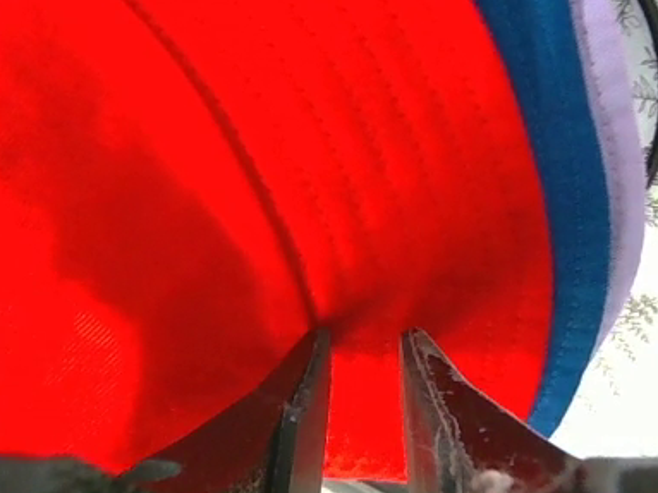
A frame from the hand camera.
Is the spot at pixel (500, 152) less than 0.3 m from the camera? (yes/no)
Yes.
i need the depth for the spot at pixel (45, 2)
0.118 m.
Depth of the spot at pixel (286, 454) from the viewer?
0.078 m.
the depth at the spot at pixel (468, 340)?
0.145 m.
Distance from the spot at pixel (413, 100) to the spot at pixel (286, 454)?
0.072 m.
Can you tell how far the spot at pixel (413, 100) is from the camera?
0.124 m.
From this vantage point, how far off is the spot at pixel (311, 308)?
0.136 m.
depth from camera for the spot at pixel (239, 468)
0.072 m.
